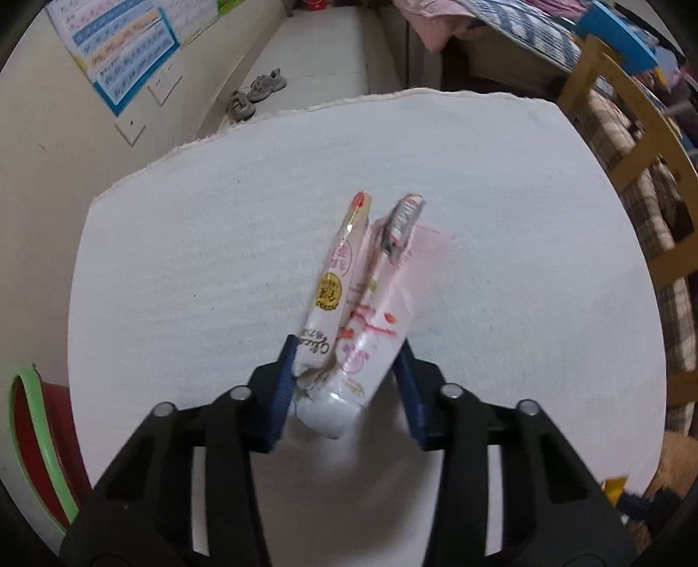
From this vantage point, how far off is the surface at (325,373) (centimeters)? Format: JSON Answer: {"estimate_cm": 9.6}
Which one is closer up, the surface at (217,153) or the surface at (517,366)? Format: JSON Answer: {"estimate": "surface at (517,366)"}
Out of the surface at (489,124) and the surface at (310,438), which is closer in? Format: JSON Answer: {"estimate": "surface at (310,438)"}
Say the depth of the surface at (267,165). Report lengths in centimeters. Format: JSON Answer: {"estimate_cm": 17.4}
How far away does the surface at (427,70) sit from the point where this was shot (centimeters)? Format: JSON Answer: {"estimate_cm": 45.3}
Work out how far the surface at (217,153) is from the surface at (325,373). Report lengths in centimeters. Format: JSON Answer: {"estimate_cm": 18.7}
